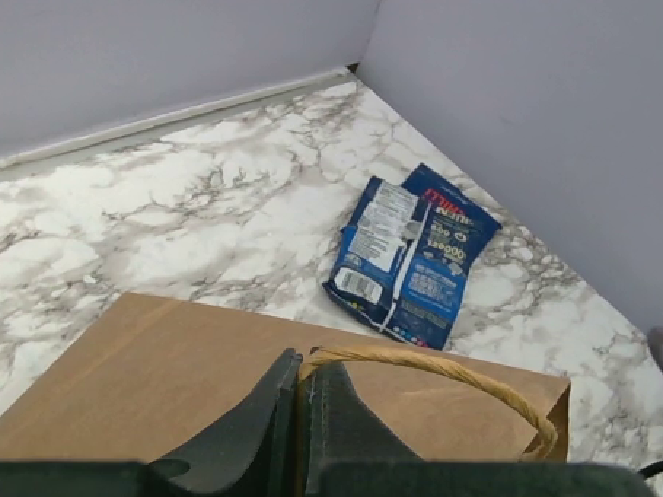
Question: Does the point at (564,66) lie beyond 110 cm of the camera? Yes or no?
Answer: no

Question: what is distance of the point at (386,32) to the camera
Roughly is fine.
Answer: The depth is 34 in.

